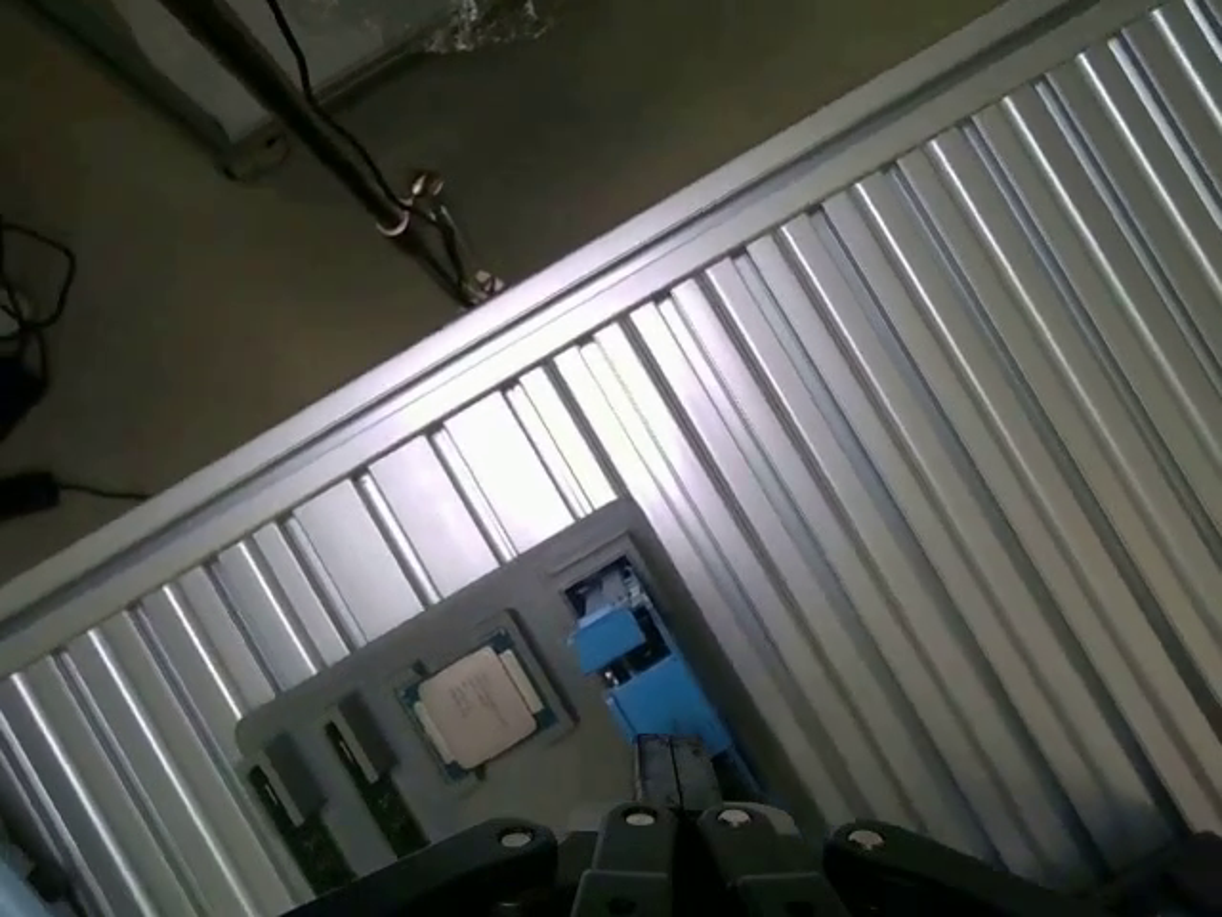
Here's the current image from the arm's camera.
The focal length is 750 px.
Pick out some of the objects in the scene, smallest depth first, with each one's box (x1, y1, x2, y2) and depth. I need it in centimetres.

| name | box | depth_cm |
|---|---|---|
| blue plastic part | [569, 606, 645, 674] | 17.4 |
| blue plastic part | [607, 655, 733, 757] | 17.5 |

